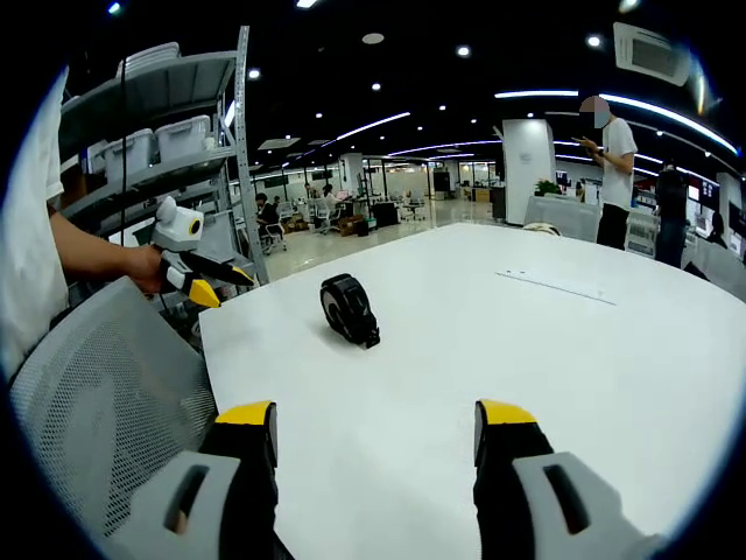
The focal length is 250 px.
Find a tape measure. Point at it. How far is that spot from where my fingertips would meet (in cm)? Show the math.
Where the fingertips would meet: pixel (384, 401), depth: about 12.5 cm
Tape measure: pixel (345, 303), depth: about 32.4 cm
Forward = object depth - fingertip depth = 32.4 - 12.5 = 19.9 cm
Right of the fingertips: about -4.5 cm
Down from the fingertips: about -4.1 cm
Straight-line distance = sqrt(forward^2 + right^2 + down^2) = sqrt(19.9^2 + (-4.5)^2 + (-4.1)^2) = 20.8 cm
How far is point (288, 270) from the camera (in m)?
3.172
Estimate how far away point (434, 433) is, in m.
0.194
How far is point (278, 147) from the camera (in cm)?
473.7
